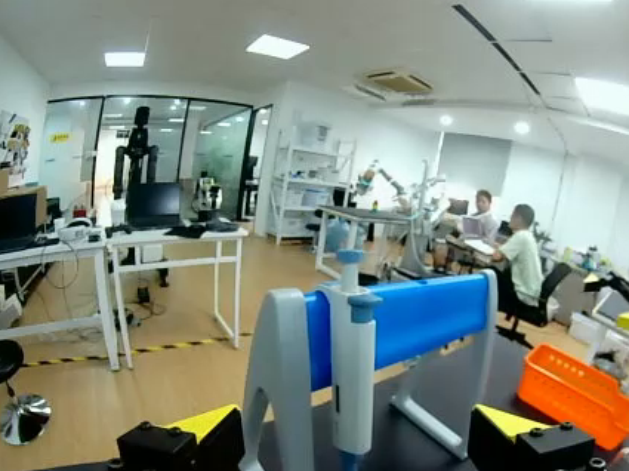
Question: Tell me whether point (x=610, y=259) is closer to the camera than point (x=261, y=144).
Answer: yes

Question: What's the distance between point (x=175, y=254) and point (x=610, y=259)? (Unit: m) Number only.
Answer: 6.09

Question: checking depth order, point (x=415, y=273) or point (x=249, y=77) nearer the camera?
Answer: point (x=415, y=273)

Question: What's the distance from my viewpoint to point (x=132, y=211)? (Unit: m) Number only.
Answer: 1.72

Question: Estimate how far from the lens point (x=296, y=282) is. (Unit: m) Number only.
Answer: 3.15

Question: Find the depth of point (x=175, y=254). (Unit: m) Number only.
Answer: 3.53

